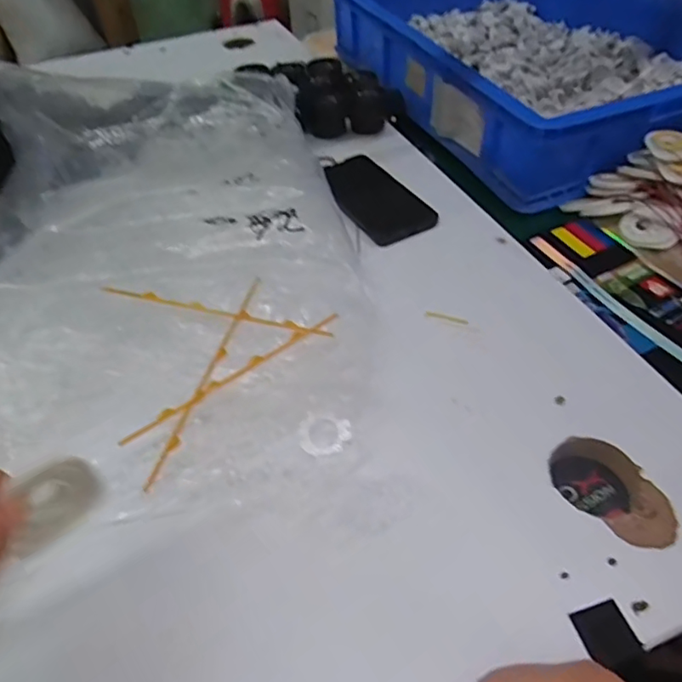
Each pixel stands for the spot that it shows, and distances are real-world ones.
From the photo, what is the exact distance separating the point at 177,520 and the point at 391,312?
24.8cm

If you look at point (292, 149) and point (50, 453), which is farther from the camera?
point (292, 149)

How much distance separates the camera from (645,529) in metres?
0.359

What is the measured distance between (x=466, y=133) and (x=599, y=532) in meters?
0.560

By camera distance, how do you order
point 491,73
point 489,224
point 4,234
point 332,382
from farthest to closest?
1. point 491,73
2. point 489,224
3. point 4,234
4. point 332,382

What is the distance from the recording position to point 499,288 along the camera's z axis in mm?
516

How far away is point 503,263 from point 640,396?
0.184 metres

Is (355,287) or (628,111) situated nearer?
(355,287)

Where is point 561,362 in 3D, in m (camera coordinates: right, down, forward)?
(0.186, 0.018, 0.460)

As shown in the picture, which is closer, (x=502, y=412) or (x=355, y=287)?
(x=502, y=412)

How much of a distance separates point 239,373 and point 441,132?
0.531 metres

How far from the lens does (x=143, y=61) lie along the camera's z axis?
3.339 ft

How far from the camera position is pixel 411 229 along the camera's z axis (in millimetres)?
575

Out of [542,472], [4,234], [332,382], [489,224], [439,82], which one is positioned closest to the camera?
[542,472]

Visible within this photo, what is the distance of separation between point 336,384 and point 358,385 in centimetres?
1.8

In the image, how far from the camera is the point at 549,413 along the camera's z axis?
42.4cm

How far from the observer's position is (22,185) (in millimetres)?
506

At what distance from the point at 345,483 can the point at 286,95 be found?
512 millimetres

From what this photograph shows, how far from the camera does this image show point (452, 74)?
690 mm

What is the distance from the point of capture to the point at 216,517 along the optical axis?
370mm

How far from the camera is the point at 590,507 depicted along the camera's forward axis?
39.5 cm

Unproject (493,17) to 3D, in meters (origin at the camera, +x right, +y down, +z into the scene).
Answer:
(0.290, -0.614, 1.036)

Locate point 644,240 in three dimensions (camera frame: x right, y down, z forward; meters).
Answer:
(0.329, -0.109, 0.592)
